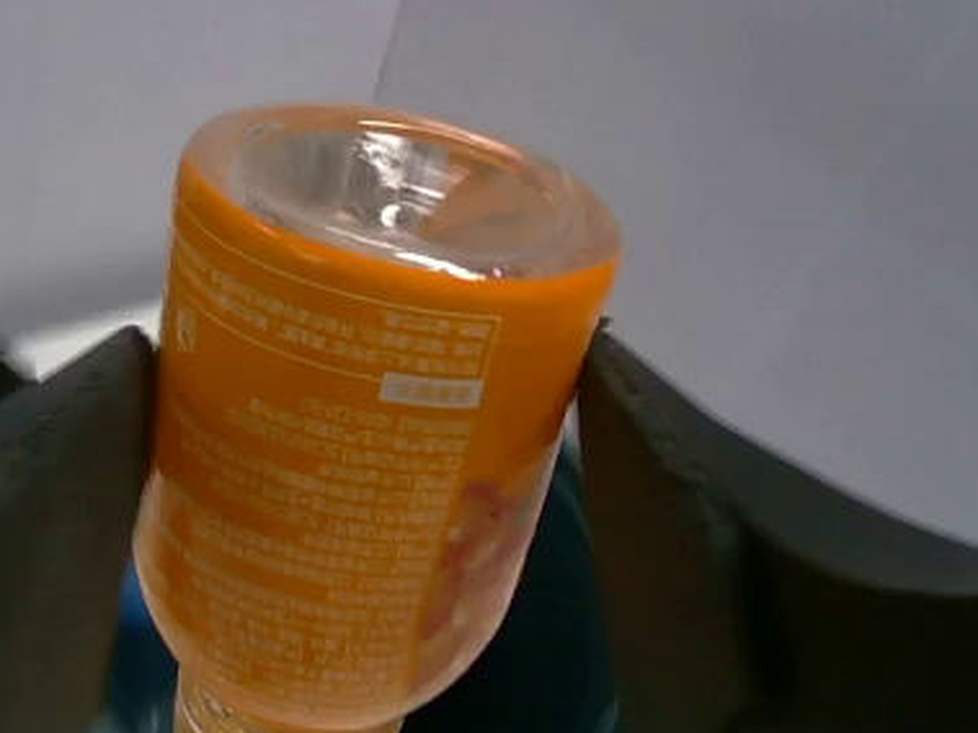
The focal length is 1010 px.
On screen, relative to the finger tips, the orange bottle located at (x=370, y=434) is lower.
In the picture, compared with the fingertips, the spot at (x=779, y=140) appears higher.
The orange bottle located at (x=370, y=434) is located 3.0 centimetres from the end effector's fingertips.
